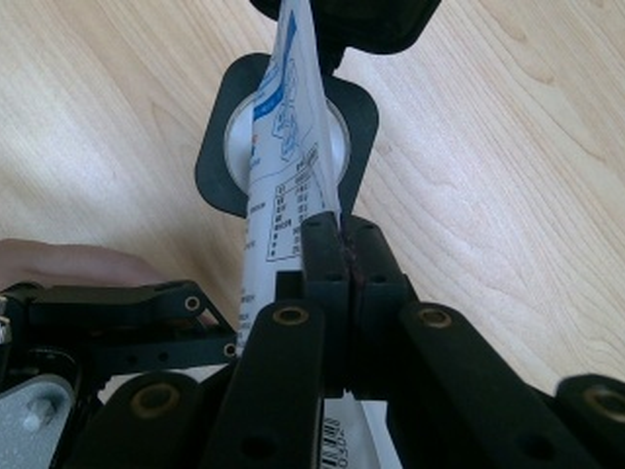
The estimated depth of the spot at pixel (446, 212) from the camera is 28 centimetres.
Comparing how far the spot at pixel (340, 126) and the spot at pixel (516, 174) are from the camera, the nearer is the spot at pixel (340, 126).
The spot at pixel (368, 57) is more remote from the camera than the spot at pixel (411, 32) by 11 centimetres.
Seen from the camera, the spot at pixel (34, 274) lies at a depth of 16 centimetres.
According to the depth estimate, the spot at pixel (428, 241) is 28 centimetres from the camera.
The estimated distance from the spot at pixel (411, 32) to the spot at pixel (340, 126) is 5 centimetres.
